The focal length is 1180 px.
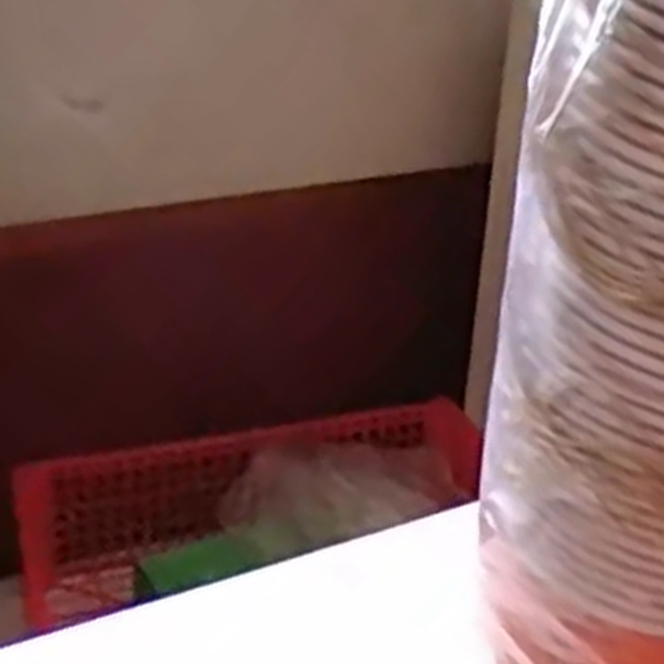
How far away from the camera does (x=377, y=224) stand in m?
1.30

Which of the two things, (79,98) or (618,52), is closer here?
(618,52)

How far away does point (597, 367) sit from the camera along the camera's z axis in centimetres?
47.2

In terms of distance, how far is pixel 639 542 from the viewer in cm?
48.2

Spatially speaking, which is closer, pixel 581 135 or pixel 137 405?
pixel 581 135

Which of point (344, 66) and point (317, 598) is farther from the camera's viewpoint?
point (344, 66)

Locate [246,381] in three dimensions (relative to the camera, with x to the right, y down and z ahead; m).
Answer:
(-0.093, 0.055, 1.333)

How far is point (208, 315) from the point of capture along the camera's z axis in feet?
4.06

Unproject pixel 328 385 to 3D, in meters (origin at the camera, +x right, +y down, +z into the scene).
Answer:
(-0.003, 0.062, 1.402)

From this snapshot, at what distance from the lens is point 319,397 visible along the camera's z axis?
1412mm

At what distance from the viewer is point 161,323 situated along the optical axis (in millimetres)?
1212

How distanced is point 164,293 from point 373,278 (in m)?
0.26

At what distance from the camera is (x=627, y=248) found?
445 millimetres

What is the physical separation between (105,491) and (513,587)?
71.0 centimetres

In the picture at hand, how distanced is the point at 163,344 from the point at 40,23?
14.53 inches

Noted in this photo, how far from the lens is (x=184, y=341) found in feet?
4.08

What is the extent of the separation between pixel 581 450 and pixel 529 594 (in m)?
0.09

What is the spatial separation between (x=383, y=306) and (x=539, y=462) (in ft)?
2.87

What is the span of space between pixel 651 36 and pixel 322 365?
3.244 ft

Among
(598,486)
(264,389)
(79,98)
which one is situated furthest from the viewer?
(264,389)

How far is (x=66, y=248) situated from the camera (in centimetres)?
108.8

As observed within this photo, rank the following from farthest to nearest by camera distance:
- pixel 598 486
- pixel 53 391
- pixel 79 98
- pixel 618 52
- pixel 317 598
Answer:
1. pixel 53 391
2. pixel 79 98
3. pixel 317 598
4. pixel 598 486
5. pixel 618 52

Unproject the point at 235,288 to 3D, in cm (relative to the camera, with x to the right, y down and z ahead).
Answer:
(-9.7, -4.4, 122.9)
